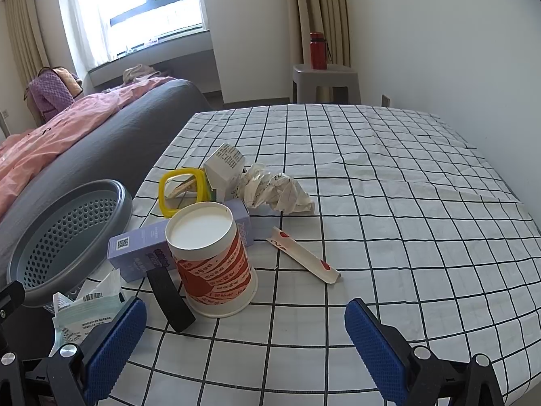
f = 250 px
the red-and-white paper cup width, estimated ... 6 cm
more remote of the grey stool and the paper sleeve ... the grey stool
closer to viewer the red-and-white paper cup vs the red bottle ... the red-and-white paper cup
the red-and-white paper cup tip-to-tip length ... 10 cm
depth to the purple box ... 23 cm
